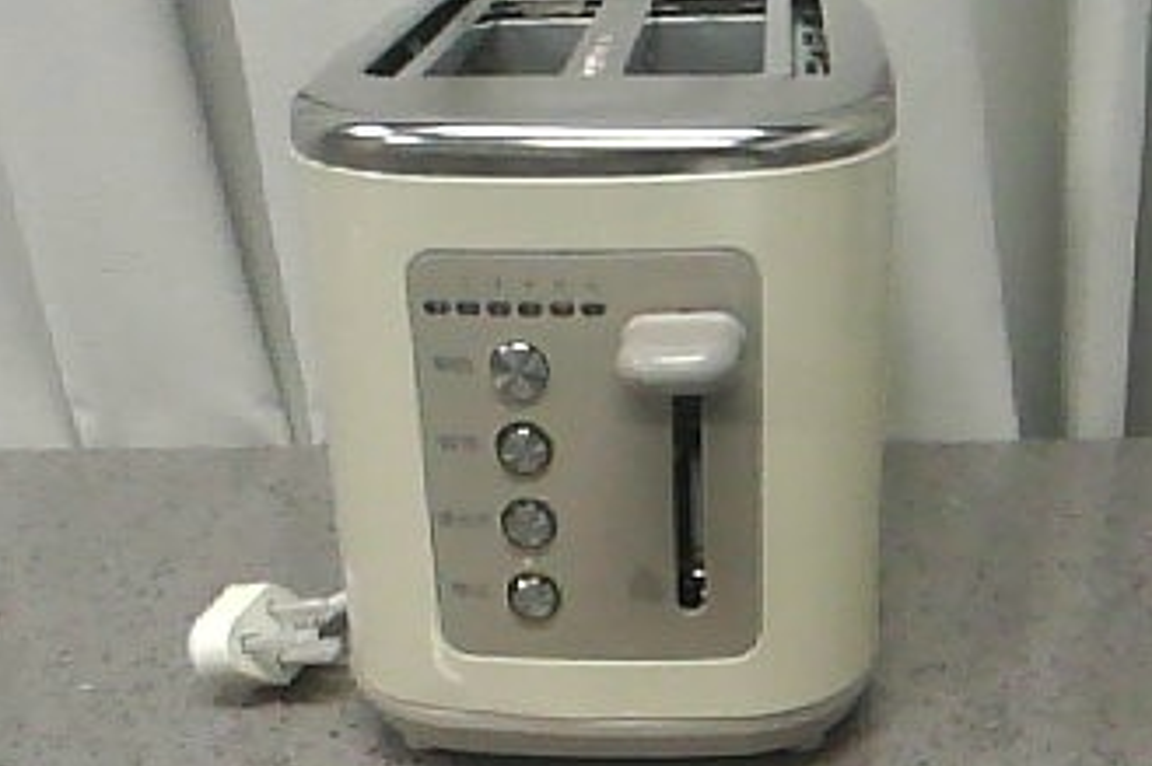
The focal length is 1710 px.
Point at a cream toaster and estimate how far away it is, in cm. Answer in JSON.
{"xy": [586, 246], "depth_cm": 39.5}
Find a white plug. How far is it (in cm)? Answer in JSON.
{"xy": [260, 631], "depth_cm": 50.9}
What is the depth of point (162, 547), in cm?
61.8
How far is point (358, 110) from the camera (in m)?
0.41
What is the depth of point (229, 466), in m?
0.68
